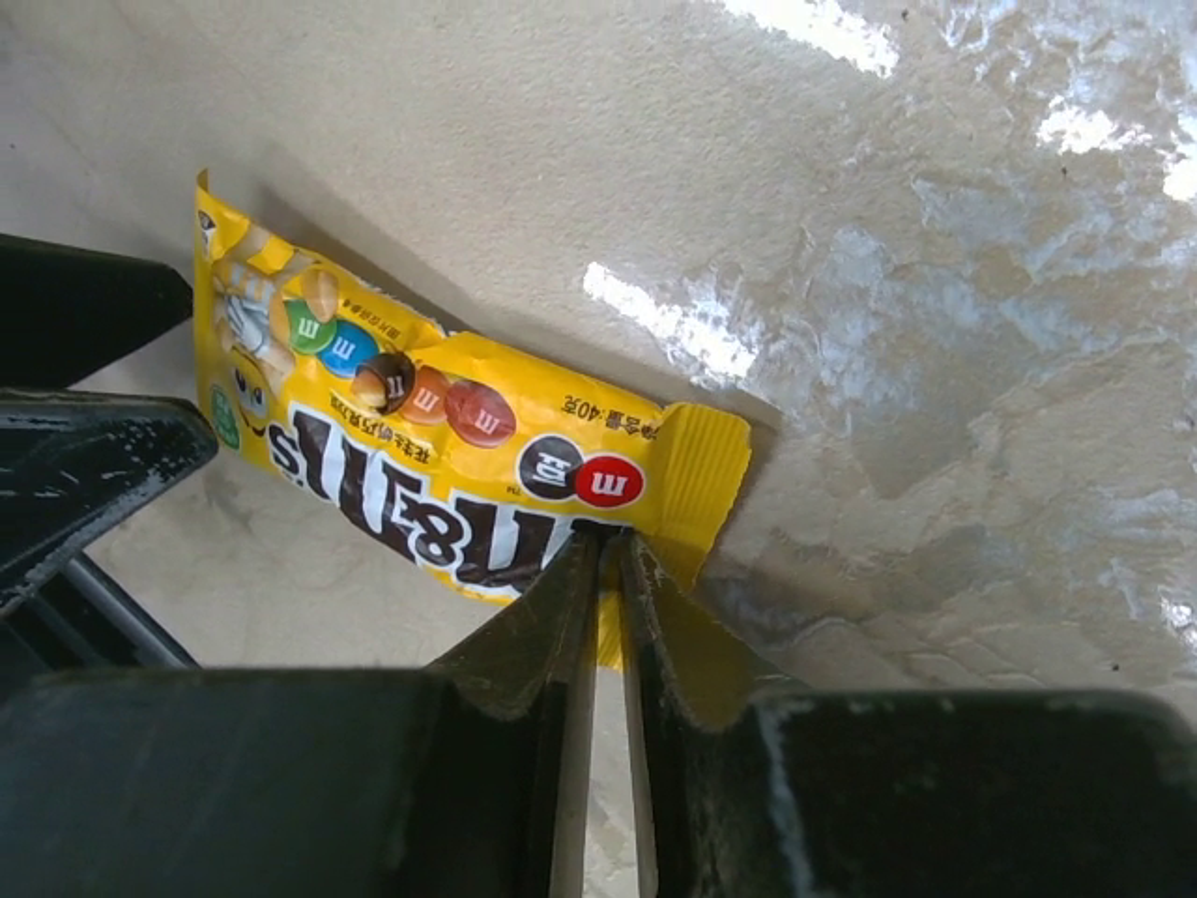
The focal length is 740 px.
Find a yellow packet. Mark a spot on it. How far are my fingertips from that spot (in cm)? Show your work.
Where the fingertips would meet: at (606, 549), depth ≈ 14.9 cm
Yellow packet: at (468, 449), depth ≈ 13.8 cm
Forward = object depth − fingertip depth = 13.8 − 14.9 = -1.1 cm
Right of the fingertips ≈ -2.6 cm
Down from the fingertips ≈ -2.0 cm
Straight-line distance = √(forward² + right² + down²) = √((-1.1)² + (-2.6)² + (-2.0)²) = 3.5 cm
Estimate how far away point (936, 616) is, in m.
0.13
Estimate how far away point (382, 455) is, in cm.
14.4
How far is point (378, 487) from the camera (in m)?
0.15
